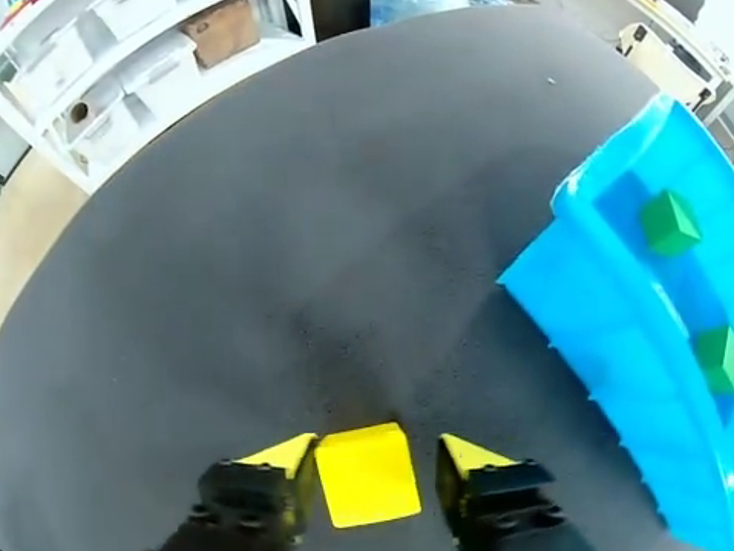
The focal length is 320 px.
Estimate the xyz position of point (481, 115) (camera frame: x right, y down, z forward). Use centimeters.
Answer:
(7.2, -10.5, 18.0)

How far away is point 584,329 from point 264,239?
14.5 centimetres

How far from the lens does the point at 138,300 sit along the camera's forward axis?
142 mm

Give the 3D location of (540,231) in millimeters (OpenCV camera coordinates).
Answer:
(89, -25, 150)

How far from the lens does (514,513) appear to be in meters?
0.057

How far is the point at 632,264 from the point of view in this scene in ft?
0.218

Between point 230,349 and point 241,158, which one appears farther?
point 241,158

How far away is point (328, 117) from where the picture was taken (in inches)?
7.03

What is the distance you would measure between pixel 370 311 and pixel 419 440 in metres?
0.058

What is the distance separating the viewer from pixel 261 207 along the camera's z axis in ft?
0.515

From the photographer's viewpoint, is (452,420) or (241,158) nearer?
(452,420)

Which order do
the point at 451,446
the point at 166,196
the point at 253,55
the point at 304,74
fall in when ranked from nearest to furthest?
1. the point at 451,446
2. the point at 166,196
3. the point at 304,74
4. the point at 253,55

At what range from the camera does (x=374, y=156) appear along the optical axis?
16.7cm

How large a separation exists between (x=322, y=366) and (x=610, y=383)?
122 mm

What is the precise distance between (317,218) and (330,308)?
0.045 meters

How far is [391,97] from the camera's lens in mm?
185

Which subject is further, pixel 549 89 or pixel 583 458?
pixel 549 89

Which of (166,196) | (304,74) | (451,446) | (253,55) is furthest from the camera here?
(253,55)

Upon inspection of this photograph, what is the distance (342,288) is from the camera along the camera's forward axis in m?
0.141

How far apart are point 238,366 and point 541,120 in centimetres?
23.7

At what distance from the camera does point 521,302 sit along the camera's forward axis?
0.434 feet

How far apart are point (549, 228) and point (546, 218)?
0.247 feet

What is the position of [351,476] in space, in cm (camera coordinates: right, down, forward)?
(-0.5, 6.4, 8.8)
